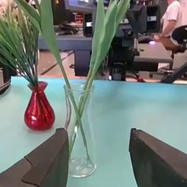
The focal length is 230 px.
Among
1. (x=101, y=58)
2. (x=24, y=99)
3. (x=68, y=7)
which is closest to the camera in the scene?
(x=101, y=58)

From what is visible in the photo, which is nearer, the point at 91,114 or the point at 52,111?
the point at 52,111

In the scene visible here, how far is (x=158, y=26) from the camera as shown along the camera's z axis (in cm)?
53.9

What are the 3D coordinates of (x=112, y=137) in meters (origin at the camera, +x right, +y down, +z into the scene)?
(0.038, 0.092, 0.474)

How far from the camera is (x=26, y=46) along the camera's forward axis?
0.482 metres

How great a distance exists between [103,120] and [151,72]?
556 mm

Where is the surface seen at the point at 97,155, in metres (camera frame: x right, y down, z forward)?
(0.007, 0.113, 0.413)

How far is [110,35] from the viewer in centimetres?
26.9

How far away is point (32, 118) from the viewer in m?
0.481

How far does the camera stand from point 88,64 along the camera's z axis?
106.0 centimetres

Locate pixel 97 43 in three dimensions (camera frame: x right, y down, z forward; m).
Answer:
(0.004, -0.061, 0.283)

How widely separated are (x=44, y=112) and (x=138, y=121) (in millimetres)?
223

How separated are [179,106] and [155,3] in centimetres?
28.2

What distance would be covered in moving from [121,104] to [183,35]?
3.729 metres

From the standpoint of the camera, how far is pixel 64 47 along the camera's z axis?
1.035 metres

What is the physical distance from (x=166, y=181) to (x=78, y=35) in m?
1.027

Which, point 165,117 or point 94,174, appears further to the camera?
point 165,117

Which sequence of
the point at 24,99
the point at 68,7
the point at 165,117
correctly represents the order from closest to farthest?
1. the point at 165,117
2. the point at 24,99
3. the point at 68,7

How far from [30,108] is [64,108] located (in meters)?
0.132

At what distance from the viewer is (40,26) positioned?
0.900 feet

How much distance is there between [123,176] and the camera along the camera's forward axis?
0.362 metres

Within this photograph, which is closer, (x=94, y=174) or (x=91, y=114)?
(x=94, y=174)

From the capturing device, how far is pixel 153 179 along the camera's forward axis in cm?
8.1
